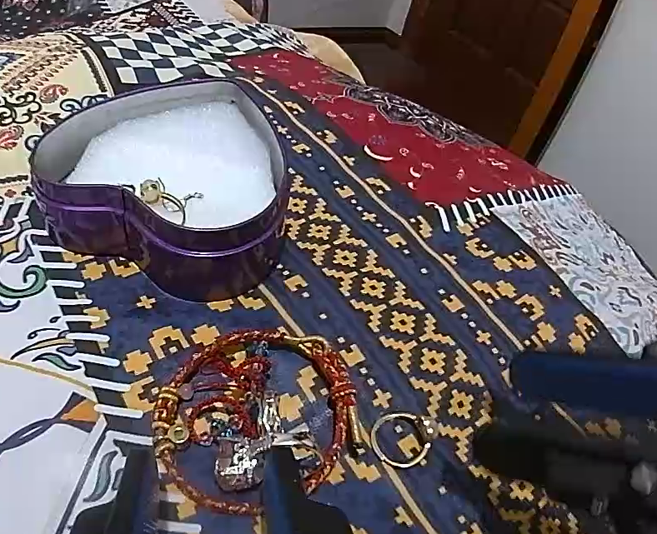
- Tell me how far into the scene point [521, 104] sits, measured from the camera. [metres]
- 1.724 metres.
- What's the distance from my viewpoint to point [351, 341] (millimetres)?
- Maybe 176 millimetres.
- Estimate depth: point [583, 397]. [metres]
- Maybe 0.132 metres.
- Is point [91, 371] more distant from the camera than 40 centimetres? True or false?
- false
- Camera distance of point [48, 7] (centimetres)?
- The camera is 52.1 centimetres from point [48, 7].
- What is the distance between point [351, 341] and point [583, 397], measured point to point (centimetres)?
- Roughly 8.1 centimetres.
